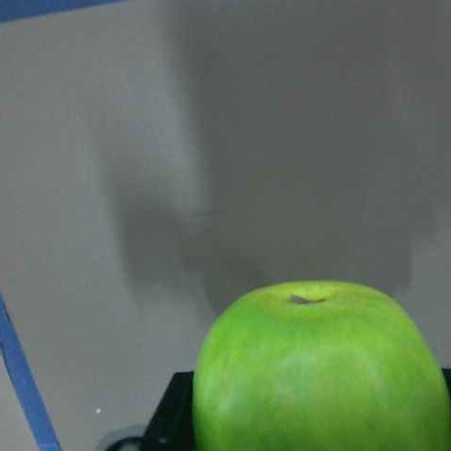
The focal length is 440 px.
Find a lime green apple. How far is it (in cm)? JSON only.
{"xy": [315, 365], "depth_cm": 12.8}
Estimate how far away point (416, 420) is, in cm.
12.5
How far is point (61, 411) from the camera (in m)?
0.195
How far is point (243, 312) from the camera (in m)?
0.152
